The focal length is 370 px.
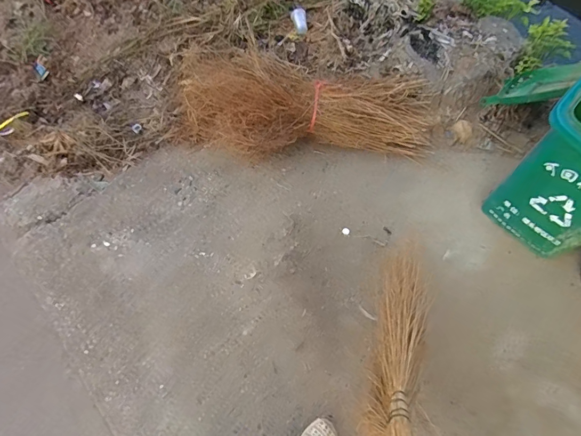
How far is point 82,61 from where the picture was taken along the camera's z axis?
1.692 metres

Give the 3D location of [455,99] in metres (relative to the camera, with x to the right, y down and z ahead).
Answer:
(0.672, -0.483, 1.518)

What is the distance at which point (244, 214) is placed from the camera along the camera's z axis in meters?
1.350

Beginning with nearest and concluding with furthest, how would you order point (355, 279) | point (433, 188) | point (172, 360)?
1. point (172, 360)
2. point (355, 279)
3. point (433, 188)

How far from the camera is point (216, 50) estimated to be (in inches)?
59.62

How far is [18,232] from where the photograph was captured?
52.52 inches

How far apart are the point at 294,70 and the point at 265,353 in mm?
1034

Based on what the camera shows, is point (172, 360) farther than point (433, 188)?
No

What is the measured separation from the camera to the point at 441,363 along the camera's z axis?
115.3 centimetres

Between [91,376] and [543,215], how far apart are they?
147.9cm

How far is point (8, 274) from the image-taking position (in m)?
1.285

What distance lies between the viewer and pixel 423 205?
1388mm

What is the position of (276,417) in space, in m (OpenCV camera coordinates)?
(-0.040, 0.581, 1.088)

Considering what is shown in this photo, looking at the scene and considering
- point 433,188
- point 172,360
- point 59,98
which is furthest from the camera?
point 59,98

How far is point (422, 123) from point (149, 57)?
1.224 meters

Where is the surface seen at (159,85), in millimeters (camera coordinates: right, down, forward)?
(-576, -583, 1641)

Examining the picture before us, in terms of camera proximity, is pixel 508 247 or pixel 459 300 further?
pixel 508 247

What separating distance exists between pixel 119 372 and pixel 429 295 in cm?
93.6

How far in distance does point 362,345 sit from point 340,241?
35.2 cm

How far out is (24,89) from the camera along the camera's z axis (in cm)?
166.1

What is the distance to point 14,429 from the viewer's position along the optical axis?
108.9 cm

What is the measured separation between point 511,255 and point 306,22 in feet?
4.353
